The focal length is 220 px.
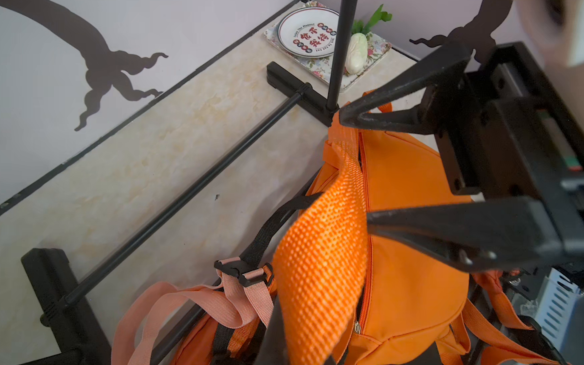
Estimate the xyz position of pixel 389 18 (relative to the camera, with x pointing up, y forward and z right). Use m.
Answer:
(0.411, 0.580, 0.259)

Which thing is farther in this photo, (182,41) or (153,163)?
(182,41)

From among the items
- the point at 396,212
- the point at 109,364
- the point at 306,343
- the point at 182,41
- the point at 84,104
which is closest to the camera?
the point at 306,343

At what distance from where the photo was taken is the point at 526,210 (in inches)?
3.63

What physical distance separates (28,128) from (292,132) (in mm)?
517

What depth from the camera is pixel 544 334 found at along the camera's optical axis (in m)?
0.328

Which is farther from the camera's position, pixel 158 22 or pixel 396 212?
pixel 158 22

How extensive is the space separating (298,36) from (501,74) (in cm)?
59.3

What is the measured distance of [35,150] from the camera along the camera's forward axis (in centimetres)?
44.9

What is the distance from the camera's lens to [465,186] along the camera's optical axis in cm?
14.4

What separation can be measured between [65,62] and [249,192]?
0.419 meters

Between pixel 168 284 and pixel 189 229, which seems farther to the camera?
pixel 189 229

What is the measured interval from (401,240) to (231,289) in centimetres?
23.5

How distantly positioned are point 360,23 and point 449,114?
576mm

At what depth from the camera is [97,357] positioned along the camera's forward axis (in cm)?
32.3

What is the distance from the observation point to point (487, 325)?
12.44 inches

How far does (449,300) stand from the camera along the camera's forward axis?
0.250 meters

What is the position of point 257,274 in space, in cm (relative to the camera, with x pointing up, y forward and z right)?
(-11.1, 29.5, -4.5)

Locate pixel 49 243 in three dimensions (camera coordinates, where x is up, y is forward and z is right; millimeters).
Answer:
(-105, 411, -445)

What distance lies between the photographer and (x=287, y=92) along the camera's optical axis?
52.6 centimetres

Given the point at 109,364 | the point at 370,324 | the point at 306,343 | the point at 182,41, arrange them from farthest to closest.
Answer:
the point at 182,41 > the point at 109,364 > the point at 370,324 > the point at 306,343

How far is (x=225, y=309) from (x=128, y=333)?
15.6 cm

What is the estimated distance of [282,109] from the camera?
495 mm
